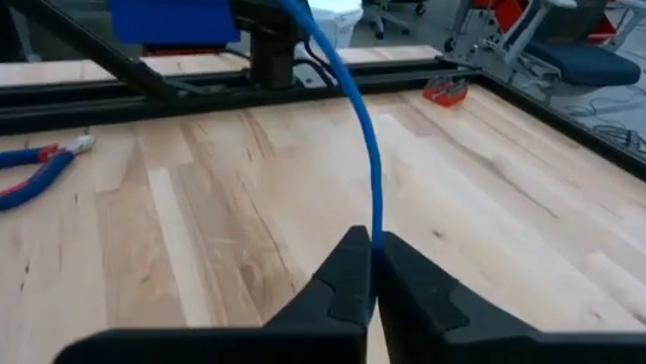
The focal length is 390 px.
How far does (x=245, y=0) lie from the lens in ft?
1.398

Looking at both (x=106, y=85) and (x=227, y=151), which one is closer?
(x=227, y=151)

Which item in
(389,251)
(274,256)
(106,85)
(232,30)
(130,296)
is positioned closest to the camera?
(389,251)

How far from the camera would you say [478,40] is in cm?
315.1

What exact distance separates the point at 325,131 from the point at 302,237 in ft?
0.584

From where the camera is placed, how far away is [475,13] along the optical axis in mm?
3380

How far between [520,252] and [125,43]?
1760mm

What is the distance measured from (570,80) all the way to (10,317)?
2015 millimetres

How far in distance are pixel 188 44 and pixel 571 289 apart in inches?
68.97

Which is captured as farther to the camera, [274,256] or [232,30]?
[232,30]

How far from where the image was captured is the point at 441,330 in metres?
0.058

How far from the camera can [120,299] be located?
26.3cm

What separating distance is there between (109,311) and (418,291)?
249 mm

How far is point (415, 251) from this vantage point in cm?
8.9

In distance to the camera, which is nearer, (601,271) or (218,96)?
(601,271)

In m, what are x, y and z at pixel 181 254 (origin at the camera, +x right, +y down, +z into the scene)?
(-0.106, 0.054, 0.299)

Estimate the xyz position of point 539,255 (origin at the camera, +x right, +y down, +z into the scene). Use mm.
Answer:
(193, 65, 340)

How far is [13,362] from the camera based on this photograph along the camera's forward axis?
0.739 feet

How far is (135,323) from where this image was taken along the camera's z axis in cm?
25.1

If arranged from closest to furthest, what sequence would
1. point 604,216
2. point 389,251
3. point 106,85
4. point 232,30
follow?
point 389,251 < point 604,216 < point 106,85 < point 232,30

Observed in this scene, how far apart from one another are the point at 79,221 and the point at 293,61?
0.299 metres

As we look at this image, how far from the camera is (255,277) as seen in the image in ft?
0.950

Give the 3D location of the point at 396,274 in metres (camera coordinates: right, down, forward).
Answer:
(0.015, 0.019, 0.079)
